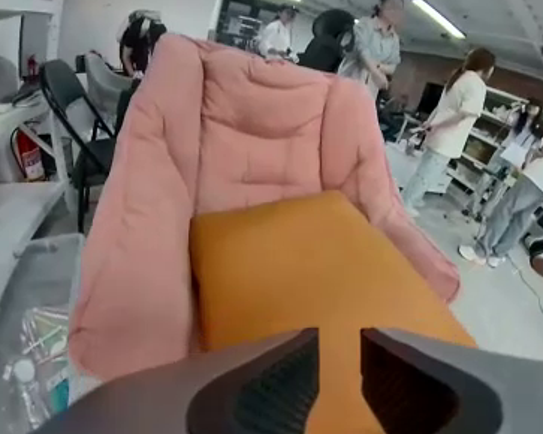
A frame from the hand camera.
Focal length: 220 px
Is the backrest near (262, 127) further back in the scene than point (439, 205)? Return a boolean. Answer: false
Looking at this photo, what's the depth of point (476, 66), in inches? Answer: 41.0 in
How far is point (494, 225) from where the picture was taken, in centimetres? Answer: 124.3 cm
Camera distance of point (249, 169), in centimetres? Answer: 61.8 cm
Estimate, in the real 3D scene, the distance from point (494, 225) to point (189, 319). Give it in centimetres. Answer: 211.3 cm
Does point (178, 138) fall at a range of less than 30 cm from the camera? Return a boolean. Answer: false
